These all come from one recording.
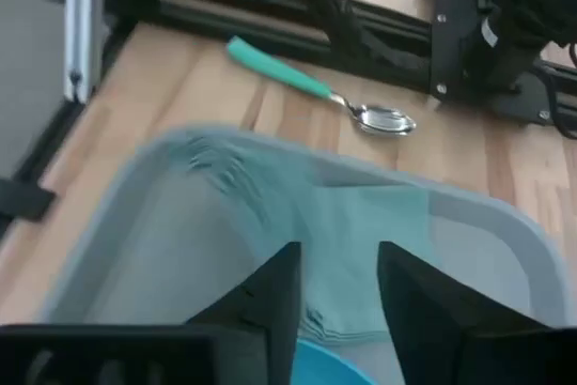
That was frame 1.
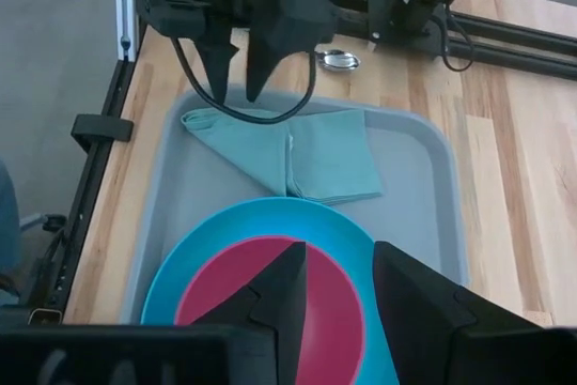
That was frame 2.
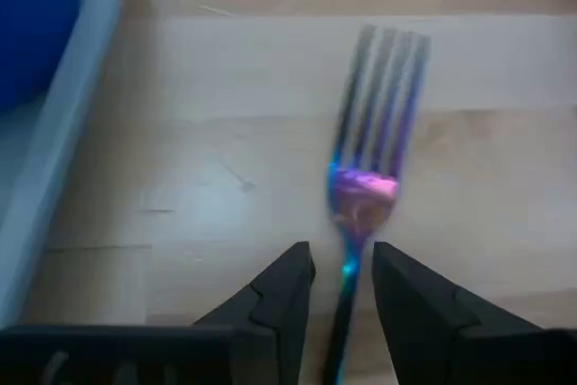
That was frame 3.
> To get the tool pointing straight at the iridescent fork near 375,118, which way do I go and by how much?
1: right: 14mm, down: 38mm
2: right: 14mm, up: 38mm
2
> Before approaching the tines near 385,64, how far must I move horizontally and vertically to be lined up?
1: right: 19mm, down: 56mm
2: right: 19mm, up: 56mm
2
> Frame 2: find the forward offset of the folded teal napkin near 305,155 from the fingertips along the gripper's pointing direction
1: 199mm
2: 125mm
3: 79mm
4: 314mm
4
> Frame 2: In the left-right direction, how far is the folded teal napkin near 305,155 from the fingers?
Left: 12mm
